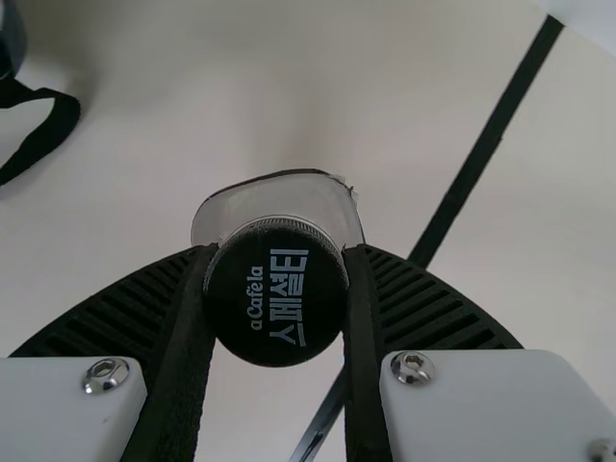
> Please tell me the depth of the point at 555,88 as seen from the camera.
It's 0.330 m away.
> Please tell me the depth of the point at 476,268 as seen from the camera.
It's 0.327 m away.
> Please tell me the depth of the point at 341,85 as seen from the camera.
It's 0.317 m away.
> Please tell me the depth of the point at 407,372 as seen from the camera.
It's 0.062 m away.
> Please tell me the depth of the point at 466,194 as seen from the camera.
It's 0.326 m away.
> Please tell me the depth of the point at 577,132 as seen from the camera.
It's 0.332 m away.
